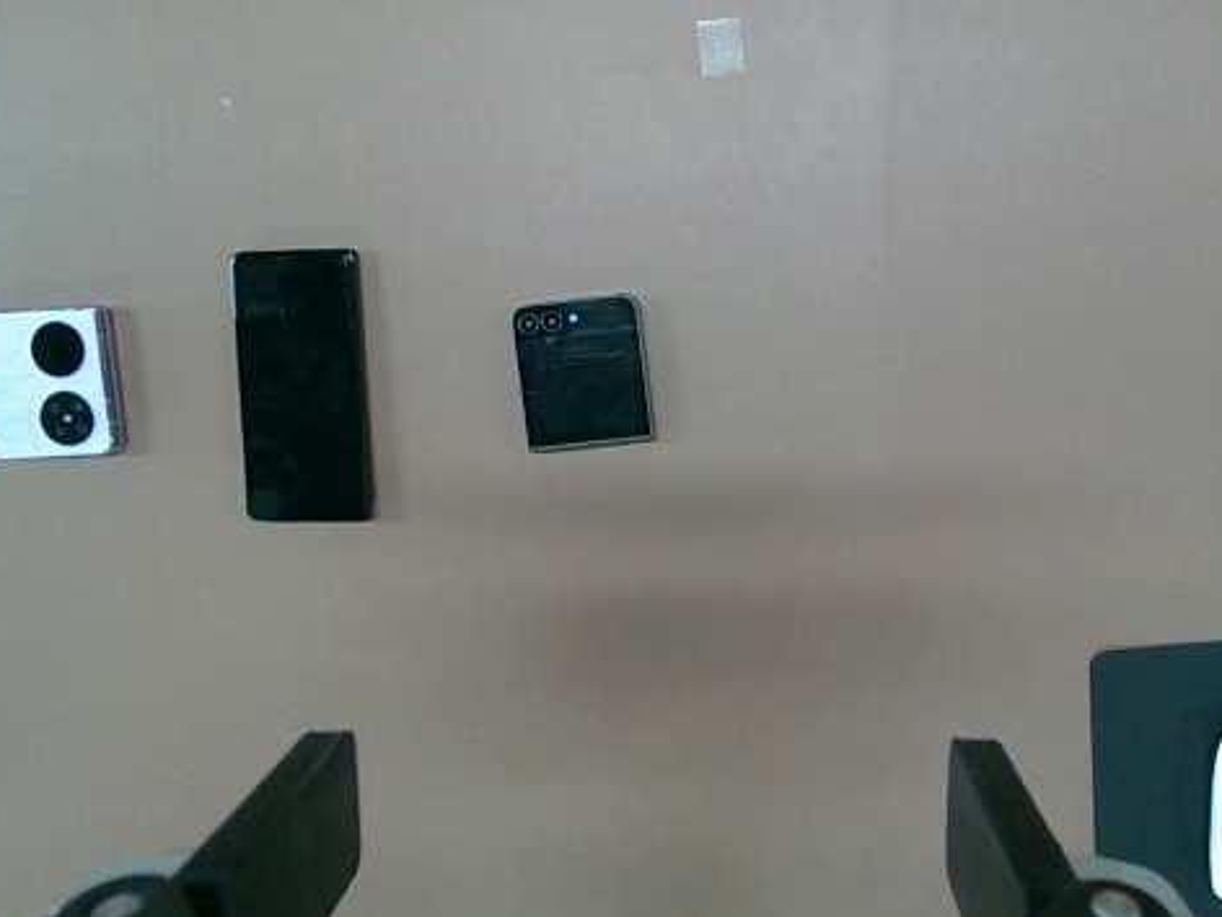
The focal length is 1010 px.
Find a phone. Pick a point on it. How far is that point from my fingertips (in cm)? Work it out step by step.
Where the fingertips would meet: at (657, 761), depth ≈ 16.4 cm
Phone: at (301, 350), depth ≈ 57.0 cm
Ahead = object depth − fingertip depth = 57.0 − 16.4 = 40.6 cm
Right of the fingertips ≈ -22.8 cm
Down from the fingertips ≈ -8.0 cm
Distance = √(ahead² + right² + down²) = √(40.6² + (-22.8)² + (-8.0)²) = 47.2 cm
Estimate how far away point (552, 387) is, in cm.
57.4
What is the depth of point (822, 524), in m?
0.583
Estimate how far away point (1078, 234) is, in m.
0.557
